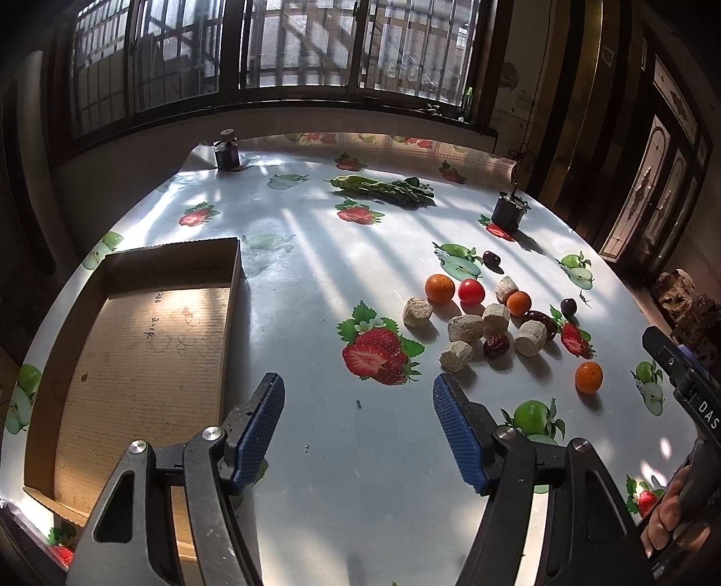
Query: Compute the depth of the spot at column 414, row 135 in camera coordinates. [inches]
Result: 44.7
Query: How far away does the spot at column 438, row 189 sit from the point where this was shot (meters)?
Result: 0.559
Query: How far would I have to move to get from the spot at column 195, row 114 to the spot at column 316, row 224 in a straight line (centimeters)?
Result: 117.8
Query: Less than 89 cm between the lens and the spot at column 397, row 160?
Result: yes
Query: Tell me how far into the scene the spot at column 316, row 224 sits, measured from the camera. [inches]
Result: 15.1
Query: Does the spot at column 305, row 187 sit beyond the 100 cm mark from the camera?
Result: no
